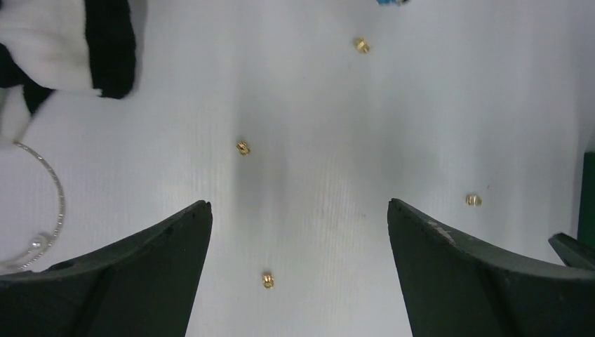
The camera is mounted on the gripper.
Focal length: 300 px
Query: Suppose the gold stud at <362, 47> was accidentally set down in the gold bead at <267, 277>'s spot. To return it, should it go left or right in this view?
Result: Right.
Query: If you trim the photo inward from its right edge, which gets cut off first, the gold bead at <267, 277> or the gold stud at <362, 47>?
Result: The gold stud.
